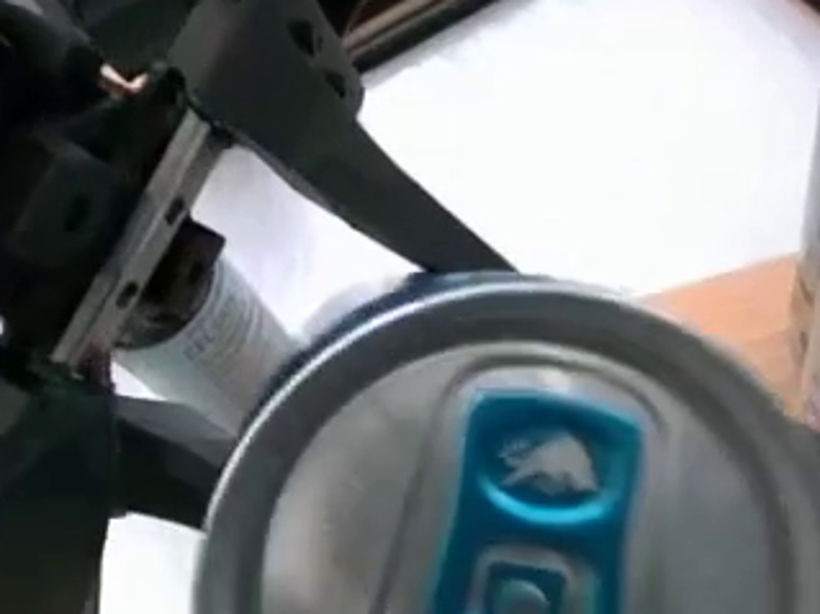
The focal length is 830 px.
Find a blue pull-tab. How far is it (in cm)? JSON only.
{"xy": [528, 574], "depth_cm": 7.1}
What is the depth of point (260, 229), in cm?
57.3
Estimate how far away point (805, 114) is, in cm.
45.6
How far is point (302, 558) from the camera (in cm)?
7.6
